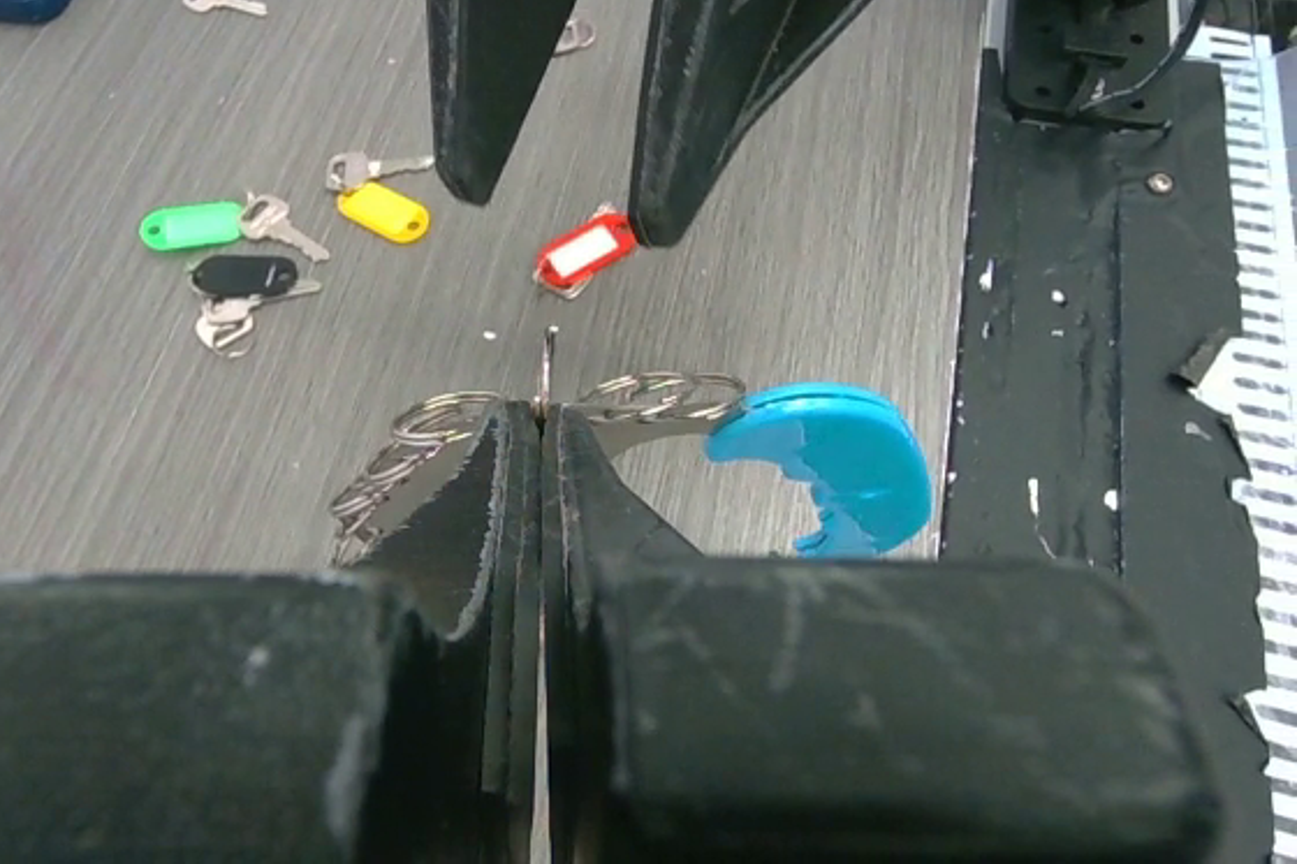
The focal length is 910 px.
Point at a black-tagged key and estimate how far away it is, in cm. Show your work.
Position in the image: (228, 274)
Edges: (191, 276), (297, 276)
Span in pixels = 297 - 191 = 106 px
Actual span ≈ 4.9 cm
Depth = focal length × actual span / span in pixels = 910 × 4.9 / 106 = 42.1 cm
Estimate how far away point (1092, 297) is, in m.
0.371
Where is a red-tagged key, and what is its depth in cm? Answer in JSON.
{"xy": [605, 239], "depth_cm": 40.3}
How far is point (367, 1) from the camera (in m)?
0.494
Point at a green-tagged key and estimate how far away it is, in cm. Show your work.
Position in the image: (193, 225)
Edges: (139, 233), (238, 220)
Span in pixels = √((238 - 139)² + (233 - 220)²) = 100 px
Actual span ≈ 4.6 cm
Depth = focal length × actual span / span in pixels = 910 × 4.6 / 100 = 41.9 cm
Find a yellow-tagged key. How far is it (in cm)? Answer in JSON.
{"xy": [387, 214], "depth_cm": 42.0}
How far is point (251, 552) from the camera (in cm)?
35.4
